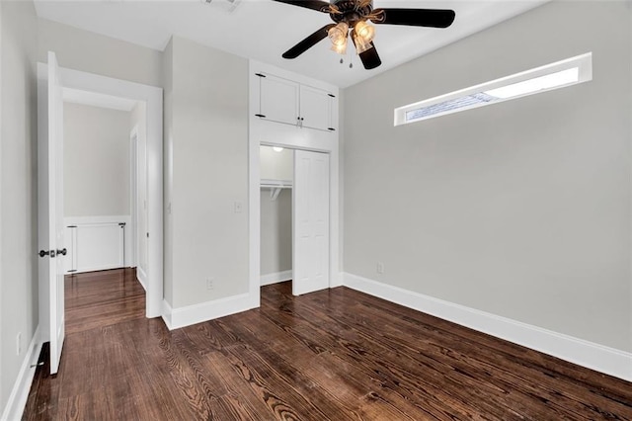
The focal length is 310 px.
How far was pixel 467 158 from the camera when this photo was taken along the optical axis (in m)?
3.04

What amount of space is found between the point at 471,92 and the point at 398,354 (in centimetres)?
255

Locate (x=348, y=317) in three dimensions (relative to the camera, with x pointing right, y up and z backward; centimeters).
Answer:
(35, -116, -330)

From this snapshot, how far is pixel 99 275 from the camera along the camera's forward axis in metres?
4.91

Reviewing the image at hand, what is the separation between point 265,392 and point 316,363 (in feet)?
1.63

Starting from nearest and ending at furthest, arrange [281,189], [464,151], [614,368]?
[614,368], [464,151], [281,189]

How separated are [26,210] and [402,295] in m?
3.60

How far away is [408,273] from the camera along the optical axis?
360cm

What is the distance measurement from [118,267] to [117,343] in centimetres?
318

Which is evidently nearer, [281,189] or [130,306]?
[130,306]

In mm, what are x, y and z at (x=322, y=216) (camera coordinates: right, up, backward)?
(91, -91, -4309)

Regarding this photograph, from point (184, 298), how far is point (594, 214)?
361cm

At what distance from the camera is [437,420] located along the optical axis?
177cm

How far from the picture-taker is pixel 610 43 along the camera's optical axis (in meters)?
2.19

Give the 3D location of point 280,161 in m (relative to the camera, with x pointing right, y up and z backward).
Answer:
(-0.56, 0.78, -4.90)

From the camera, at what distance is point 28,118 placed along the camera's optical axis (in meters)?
2.32

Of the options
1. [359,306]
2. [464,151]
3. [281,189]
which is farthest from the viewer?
[281,189]

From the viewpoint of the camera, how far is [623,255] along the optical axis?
217cm

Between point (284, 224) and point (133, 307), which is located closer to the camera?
point (133, 307)

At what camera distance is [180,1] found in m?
2.48

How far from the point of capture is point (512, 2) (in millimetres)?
2480

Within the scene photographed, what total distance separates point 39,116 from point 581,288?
4.60 m

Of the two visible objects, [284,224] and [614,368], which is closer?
[614,368]
